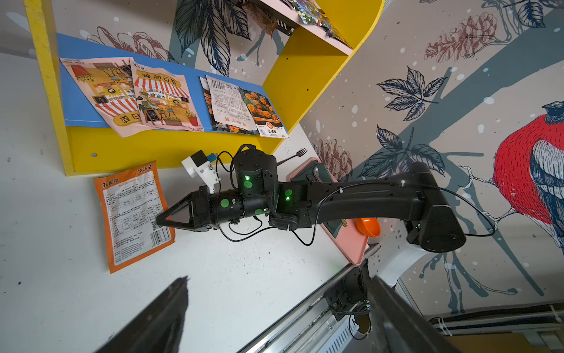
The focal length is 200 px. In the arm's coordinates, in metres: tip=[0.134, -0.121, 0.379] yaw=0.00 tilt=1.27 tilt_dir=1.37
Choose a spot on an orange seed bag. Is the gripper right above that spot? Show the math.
Orange seed bag: at (134, 214)
Where the gripper would land: (157, 341)
Error right in the image ≈ -0.113 m
Error up in the image ≈ 0.184 m
Image right, in the arm's axes = (cos(yaw), sin(yaw)) = (cos(0.00), sin(0.00)) = (1.000, 0.000)
Image up, in the arm's axes = (-sin(yaw), cos(yaw)) = (0.000, 1.000)
Move = error right × image right + error up × image up = -0.113 × (1.000, 0.000) + 0.184 × (0.000, 1.000) = (-0.113, 0.184) m
New position = tip + move = (0.134, -0.121) + (-0.113, 0.184) = (0.021, 0.063) m
Length of the move = √((-0.113)² + 0.184²) = 0.216 m
Lined up (within 0.02 m)? 0.216 ≥ 0.02, so no
